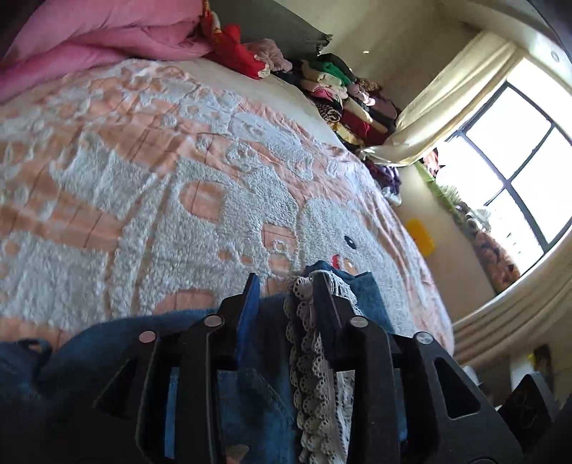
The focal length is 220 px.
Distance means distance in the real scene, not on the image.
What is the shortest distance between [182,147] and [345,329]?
240 mm

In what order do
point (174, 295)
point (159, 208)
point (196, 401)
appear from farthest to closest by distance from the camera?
point (159, 208) → point (174, 295) → point (196, 401)

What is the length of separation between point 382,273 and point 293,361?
26.1 cm

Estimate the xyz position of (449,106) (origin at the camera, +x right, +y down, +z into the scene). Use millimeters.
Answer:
(1350, -995, 1216)

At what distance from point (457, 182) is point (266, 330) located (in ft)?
7.181

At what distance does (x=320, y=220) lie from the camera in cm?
32.3

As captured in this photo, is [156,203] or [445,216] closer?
[156,203]

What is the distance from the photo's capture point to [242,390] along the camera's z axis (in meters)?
0.111

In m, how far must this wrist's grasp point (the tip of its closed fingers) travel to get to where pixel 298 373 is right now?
0.070

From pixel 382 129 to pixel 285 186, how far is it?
1806mm

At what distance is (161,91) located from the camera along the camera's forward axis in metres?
0.267

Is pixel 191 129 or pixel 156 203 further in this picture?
pixel 191 129

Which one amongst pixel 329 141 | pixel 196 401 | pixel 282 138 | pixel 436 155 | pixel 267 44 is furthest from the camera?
pixel 436 155

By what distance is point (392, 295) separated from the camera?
31.6cm

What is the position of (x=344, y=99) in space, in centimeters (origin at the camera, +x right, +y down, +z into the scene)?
(48.6, -104.1, 151.4)

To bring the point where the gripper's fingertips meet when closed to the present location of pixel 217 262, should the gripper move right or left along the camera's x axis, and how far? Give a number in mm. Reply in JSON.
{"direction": "left", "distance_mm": 56}

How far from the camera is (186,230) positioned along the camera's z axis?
0.175 metres

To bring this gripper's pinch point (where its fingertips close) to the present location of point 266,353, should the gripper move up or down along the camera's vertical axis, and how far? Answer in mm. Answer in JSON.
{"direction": "down", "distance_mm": 53}

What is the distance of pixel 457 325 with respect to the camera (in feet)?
3.563

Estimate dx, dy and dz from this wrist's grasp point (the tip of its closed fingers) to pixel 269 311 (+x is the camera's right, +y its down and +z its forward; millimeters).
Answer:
(-12, 29, 28)

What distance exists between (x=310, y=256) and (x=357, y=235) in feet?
0.544

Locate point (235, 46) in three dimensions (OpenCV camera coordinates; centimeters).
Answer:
(-19.6, -72.8, 64.0)

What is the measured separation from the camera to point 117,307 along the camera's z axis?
103 millimetres

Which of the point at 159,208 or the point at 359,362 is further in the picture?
the point at 159,208

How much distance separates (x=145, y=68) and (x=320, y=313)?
0.524 meters

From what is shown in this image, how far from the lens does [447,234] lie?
1.406m

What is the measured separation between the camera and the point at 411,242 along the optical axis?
0.566 meters
